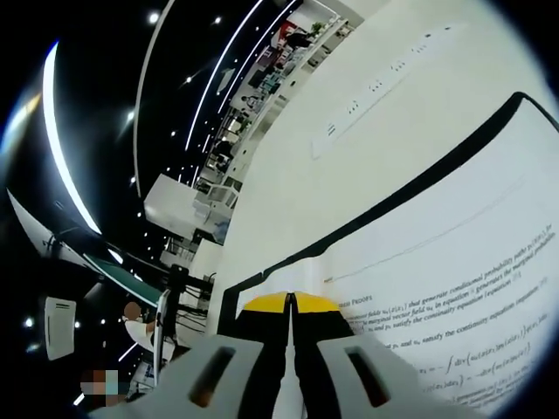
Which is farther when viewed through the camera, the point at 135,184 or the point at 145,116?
the point at 135,184

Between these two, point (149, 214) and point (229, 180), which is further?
point (149, 214)

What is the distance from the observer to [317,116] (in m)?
0.291

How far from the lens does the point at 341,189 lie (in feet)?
0.500

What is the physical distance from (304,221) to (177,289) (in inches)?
18.39

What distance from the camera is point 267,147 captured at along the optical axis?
0.595 m

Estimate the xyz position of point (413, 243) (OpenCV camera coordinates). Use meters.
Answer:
(0.059, 0.014, 0.070)

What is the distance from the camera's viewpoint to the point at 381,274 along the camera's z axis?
78mm

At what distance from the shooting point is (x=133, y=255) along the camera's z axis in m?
0.423

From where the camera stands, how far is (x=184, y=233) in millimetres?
4050

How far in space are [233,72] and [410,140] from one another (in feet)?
21.634

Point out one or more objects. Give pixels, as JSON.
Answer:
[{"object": "printed page", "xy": [454, 289]}]

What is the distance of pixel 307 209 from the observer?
192 mm

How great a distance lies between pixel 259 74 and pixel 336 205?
558.7cm

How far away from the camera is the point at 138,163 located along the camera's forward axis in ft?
9.302

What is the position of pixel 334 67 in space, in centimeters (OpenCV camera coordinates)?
(12.0, -37.0, 34.8)

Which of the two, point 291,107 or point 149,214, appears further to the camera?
point 149,214

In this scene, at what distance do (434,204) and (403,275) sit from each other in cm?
3.7
